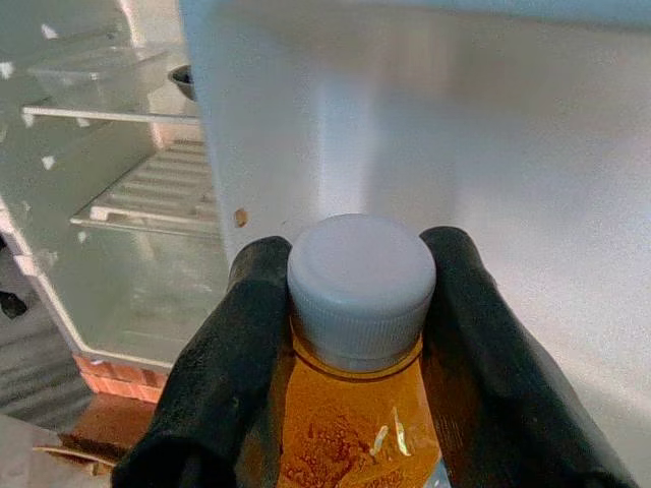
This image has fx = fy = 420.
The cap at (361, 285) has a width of 0.026 metres.
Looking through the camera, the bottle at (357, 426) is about 0.090 metres away.
